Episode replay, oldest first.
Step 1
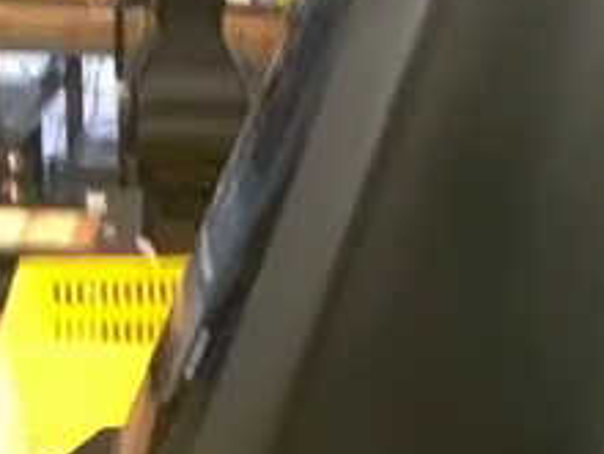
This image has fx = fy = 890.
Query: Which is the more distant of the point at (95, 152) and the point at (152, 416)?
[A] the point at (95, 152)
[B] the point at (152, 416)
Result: [A] the point at (95, 152)
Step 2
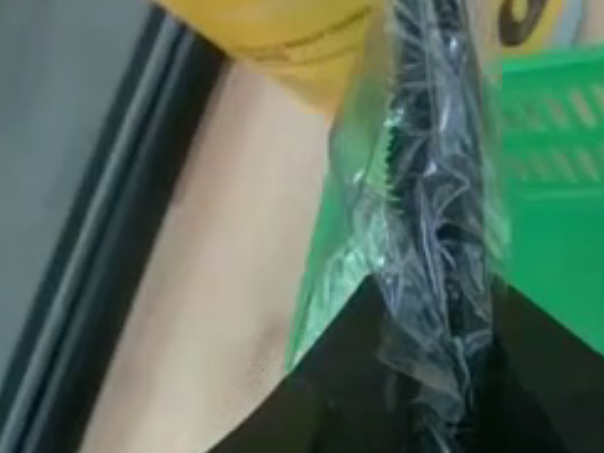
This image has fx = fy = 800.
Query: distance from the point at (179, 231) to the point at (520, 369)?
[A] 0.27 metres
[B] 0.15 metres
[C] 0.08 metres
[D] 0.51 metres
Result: [A] 0.27 metres
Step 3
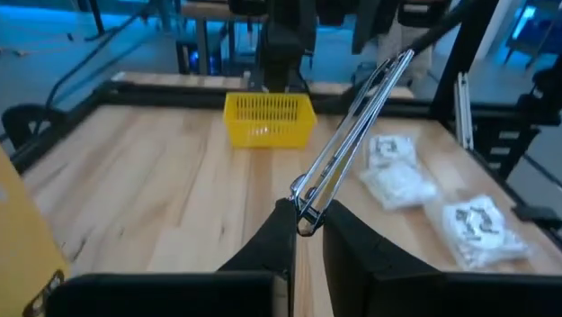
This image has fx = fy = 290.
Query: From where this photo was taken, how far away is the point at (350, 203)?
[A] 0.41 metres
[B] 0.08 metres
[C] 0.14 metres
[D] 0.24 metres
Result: [A] 0.41 metres
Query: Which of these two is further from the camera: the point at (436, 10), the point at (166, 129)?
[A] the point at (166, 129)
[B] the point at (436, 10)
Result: [A] the point at (166, 129)
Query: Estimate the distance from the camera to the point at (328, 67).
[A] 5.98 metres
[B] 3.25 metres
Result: [B] 3.25 metres
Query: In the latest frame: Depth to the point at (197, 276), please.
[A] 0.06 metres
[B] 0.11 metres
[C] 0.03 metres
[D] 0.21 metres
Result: [C] 0.03 metres
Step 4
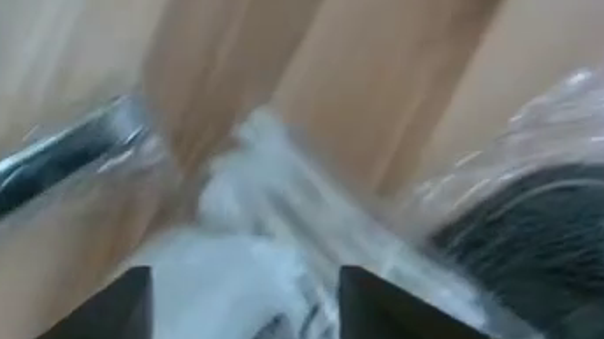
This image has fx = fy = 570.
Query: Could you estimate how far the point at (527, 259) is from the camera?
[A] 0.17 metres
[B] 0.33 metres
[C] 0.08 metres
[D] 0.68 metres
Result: [A] 0.17 metres
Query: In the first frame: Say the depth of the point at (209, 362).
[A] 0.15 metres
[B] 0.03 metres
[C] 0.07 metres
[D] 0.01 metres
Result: [C] 0.07 metres
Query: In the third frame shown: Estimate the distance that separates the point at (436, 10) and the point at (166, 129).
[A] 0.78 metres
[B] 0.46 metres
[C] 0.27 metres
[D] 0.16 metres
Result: [B] 0.46 metres
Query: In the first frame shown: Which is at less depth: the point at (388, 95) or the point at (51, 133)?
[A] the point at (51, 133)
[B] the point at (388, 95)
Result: [B] the point at (388, 95)
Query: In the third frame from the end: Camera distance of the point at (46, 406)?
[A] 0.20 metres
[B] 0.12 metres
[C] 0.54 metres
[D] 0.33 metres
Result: [D] 0.33 metres
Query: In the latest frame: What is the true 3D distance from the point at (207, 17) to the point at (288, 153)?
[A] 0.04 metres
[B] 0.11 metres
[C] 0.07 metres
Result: [A] 0.04 metres
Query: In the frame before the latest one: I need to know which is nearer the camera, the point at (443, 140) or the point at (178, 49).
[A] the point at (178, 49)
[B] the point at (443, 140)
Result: [B] the point at (443, 140)
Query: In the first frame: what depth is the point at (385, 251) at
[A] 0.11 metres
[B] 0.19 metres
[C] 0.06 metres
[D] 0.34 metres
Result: [C] 0.06 metres
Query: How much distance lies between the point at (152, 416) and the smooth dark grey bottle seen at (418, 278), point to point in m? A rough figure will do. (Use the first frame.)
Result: 0.03 metres
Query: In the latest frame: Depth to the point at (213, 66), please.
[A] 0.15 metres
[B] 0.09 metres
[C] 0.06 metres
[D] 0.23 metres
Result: [A] 0.15 metres
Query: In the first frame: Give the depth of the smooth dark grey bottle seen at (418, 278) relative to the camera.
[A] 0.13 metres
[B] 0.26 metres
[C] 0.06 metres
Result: [C] 0.06 metres
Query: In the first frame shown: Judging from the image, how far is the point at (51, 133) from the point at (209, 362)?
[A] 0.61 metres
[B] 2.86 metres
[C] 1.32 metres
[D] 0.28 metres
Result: [B] 2.86 metres
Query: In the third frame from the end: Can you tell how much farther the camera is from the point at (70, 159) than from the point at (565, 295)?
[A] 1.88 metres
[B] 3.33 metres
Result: [A] 1.88 metres
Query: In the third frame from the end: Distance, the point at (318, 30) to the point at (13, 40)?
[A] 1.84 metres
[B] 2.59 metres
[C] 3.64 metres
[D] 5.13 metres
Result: [B] 2.59 metres
